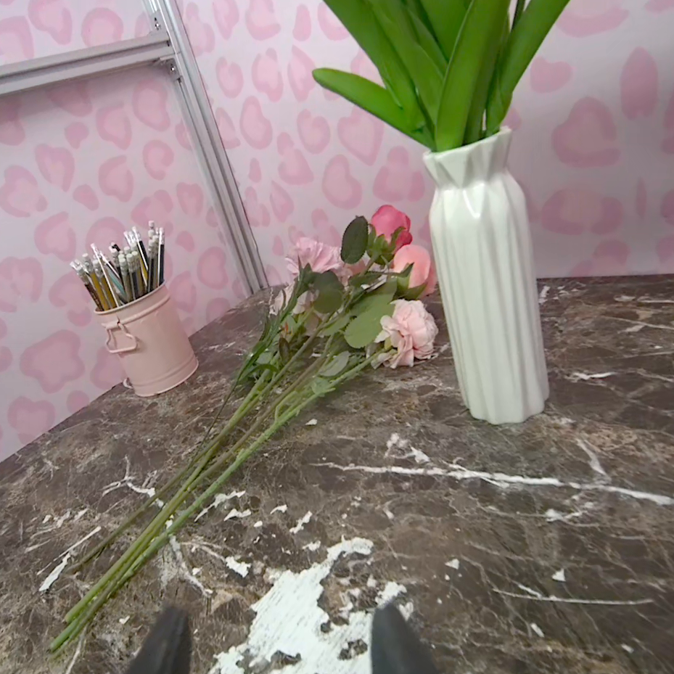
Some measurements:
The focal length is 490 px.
Input: Rebuilding this photo as paper cutout layers, should the pink cup be placed behind the white vase?
Output: yes
Input: To move the view from the white vase over to the pink cup, should the frame pan right or left?
Output: left
Input: Suppose you tipped the photo onto its side so its top edge faced right. Which of the pink cup or the white vase would sit nearer the right edge?
Output: the white vase
Input: Scanning the picture right to left like Arabic text, which would you reach first, the pink cup or the white vase?
Output: the white vase
Input: If a photographer sorted just the pink cup and the white vase into near and far layers, would the white vase go in the background or the foreground?
Output: the foreground
Input: If objects in the photo were listed from top to bottom, which of the white vase or the pink cup would come earlier?
Output: the white vase
